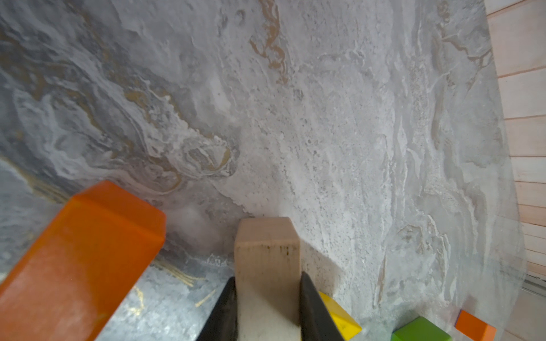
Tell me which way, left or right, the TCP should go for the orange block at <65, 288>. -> left
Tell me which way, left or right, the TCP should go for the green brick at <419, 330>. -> right
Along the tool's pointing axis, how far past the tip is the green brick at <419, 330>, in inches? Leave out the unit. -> 2
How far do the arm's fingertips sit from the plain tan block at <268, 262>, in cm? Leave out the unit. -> 2
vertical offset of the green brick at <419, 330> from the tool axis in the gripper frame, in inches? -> down: 6
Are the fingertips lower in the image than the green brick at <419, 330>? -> no
